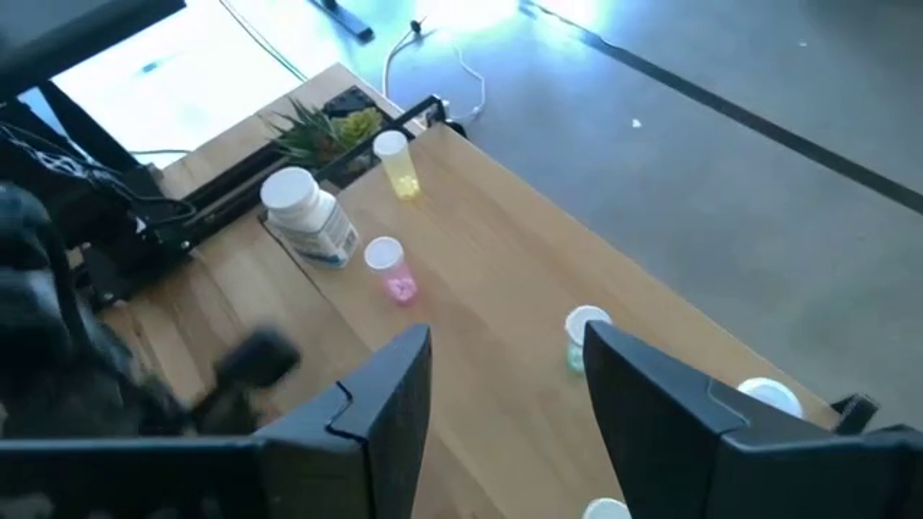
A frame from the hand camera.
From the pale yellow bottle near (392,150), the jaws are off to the right as seen in the photo.
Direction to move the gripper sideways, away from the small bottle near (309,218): right.
